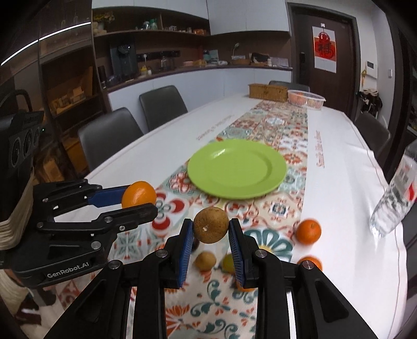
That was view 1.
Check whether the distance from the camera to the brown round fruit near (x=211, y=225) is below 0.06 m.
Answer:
No
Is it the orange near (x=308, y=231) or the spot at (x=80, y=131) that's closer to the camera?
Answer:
Closer: the orange near (x=308, y=231)
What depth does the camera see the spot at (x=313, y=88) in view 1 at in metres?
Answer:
1.614 m, roughly.
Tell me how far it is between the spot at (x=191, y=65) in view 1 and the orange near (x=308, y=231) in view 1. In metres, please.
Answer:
Estimated: 2.017 m.
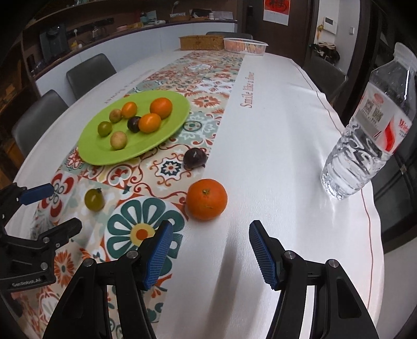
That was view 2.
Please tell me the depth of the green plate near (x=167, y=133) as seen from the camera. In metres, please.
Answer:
Around 0.210 m.
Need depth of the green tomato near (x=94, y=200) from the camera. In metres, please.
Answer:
Maybe 0.150 m.
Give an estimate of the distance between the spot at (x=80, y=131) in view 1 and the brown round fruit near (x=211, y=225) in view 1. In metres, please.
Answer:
Looks like 0.947 m.
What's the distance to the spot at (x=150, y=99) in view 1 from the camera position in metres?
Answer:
Approximately 0.992 m.
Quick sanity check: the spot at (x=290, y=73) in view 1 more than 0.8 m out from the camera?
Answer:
Yes
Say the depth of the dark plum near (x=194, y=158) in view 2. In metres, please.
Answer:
Approximately 0.185 m.
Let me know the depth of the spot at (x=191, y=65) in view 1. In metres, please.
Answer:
1.555 m, roughly.
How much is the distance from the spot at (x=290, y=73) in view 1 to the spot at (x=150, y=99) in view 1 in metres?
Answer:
That's roughly 1.540 m.
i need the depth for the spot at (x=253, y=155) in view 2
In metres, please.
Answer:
Around 0.213 m.
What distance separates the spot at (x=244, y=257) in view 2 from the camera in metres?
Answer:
The depth is 0.139 m.
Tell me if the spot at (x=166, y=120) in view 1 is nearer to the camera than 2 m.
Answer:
Yes
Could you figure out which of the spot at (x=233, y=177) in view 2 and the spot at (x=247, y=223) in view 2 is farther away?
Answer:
The spot at (x=233, y=177) in view 2 is farther.
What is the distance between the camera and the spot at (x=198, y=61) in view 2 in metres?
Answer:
About 0.526 m.
